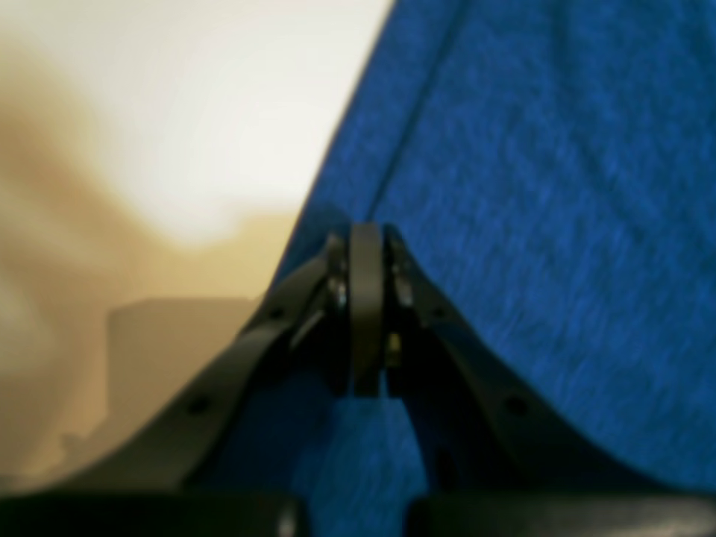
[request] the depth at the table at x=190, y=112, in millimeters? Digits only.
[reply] 122
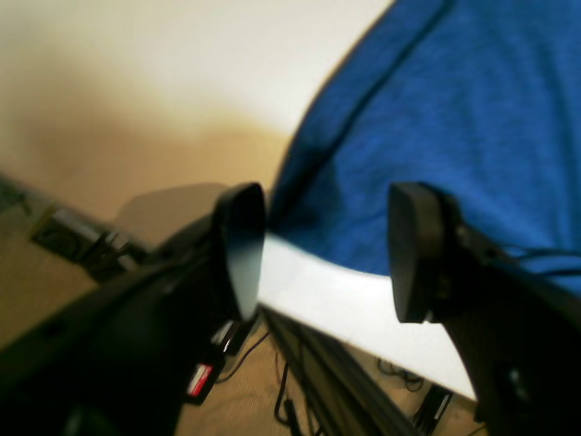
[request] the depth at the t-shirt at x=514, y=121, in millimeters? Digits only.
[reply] 167
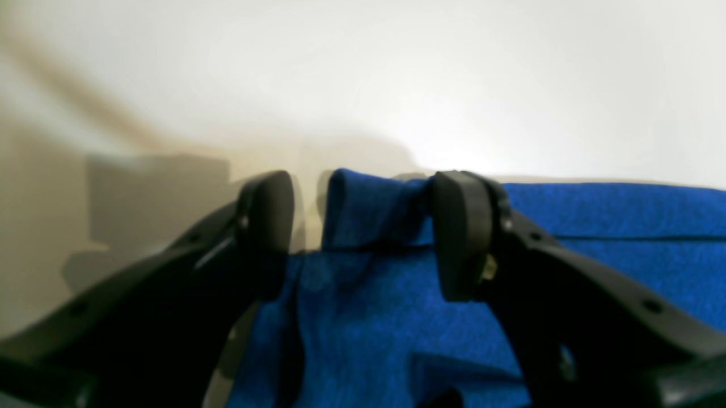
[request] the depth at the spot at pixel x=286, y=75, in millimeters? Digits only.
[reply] 115
